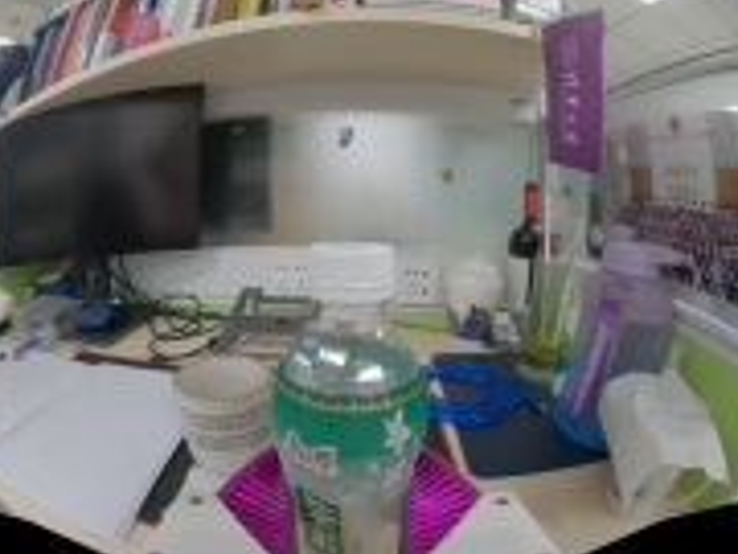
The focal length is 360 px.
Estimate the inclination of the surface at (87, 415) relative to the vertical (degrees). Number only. 89
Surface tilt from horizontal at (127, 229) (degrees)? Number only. 89
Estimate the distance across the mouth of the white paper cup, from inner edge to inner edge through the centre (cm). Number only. 8.0
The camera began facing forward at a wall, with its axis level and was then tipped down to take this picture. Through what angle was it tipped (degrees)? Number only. 12
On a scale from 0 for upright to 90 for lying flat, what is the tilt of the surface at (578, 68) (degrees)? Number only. 2
